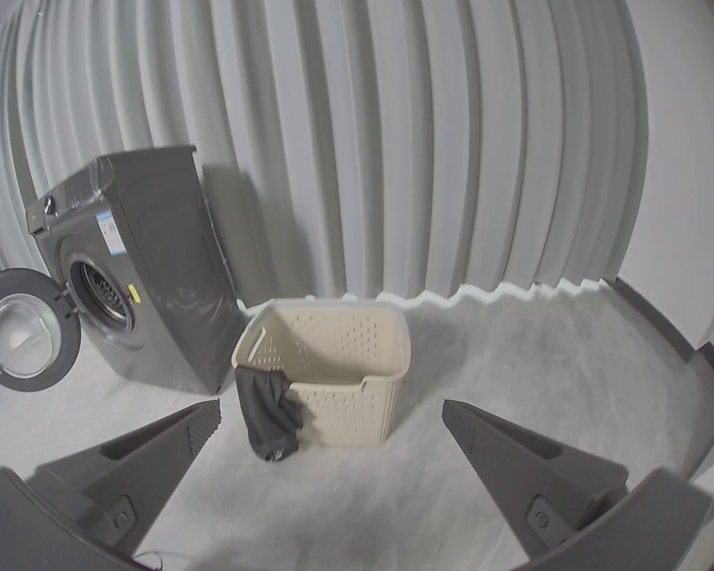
The surface at (390, 123) — depth, in centimeters? Round it. 80
Report the depth value at the surface at (280, 388). Measure in centimeters. Round it. 44
From this vantage point, how far off is the surface at (274, 239), in centimeters? Round it. 98
Estimate the distance between the camera and the surface at (356, 148). Measure in centimeters. Round it. 82
What's the z-distance of the surface at (201, 382) from the camera, in centimeters? Round it. 68
Say the depth of the surface at (338, 75). Measure in centimeters. Round it. 68
